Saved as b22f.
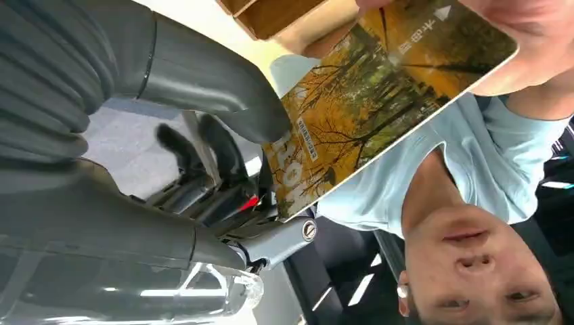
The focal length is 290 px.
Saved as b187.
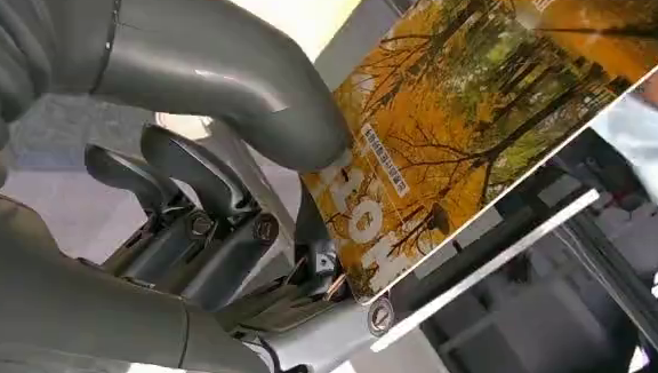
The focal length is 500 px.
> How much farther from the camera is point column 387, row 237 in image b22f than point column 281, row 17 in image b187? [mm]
2555 millimetres
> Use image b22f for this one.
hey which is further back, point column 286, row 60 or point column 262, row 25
point column 286, row 60
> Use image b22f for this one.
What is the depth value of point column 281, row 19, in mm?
around 255 millimetres
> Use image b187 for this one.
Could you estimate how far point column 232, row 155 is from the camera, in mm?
around 1523 millimetres
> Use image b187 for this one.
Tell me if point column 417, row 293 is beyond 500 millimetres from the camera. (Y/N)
Y
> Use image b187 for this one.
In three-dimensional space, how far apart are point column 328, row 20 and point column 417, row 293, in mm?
around 567 millimetres
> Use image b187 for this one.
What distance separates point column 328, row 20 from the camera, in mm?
around 577 millimetres
